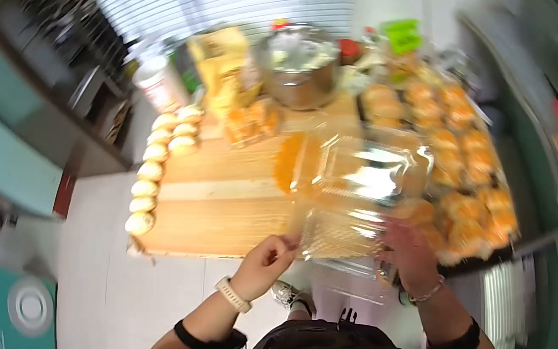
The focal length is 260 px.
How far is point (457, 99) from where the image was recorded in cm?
63.8

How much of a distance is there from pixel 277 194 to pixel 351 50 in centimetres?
52.4

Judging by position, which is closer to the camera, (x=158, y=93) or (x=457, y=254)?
(x=457, y=254)

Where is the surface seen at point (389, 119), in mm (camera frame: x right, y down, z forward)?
(310, -159, 674)

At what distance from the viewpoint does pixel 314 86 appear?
64.9cm

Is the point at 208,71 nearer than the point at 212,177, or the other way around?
the point at 208,71

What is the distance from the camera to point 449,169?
58.5 cm

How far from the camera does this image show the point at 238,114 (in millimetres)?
732

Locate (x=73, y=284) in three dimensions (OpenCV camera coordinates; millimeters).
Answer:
(-1484, 756, 1302)

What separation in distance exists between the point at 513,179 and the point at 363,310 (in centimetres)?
100.1

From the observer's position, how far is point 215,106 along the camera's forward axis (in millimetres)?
778

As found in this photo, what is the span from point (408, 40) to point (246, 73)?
0.507 m

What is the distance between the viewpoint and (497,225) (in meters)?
0.457

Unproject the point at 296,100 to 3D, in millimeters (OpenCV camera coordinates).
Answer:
(50, -215, 738)

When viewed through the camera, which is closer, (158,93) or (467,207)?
(467,207)

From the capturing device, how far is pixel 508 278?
2.200ft

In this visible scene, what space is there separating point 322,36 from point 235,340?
80.4cm

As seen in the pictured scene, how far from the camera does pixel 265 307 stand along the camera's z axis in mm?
1197

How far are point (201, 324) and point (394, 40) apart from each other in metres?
0.841

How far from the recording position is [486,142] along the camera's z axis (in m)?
0.583

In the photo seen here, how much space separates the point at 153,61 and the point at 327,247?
0.792 metres
